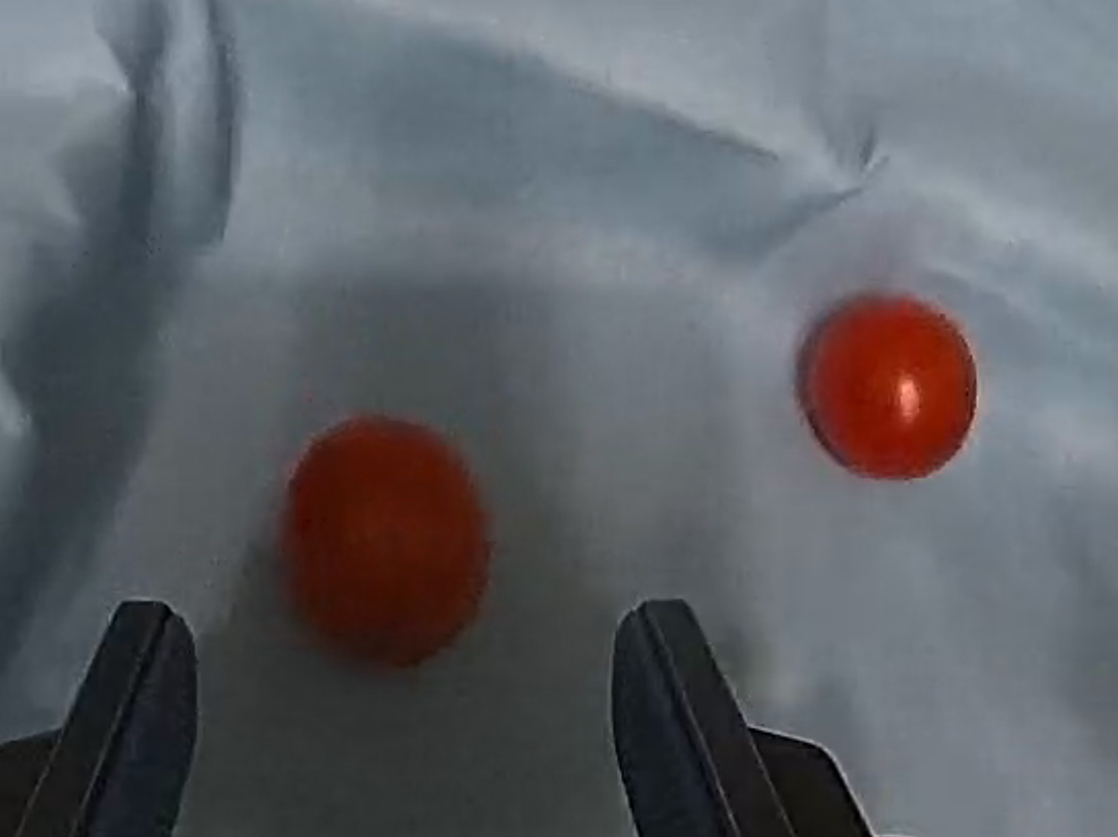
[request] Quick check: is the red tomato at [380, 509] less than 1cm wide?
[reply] no
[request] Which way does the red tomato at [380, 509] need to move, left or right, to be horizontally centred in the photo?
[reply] right
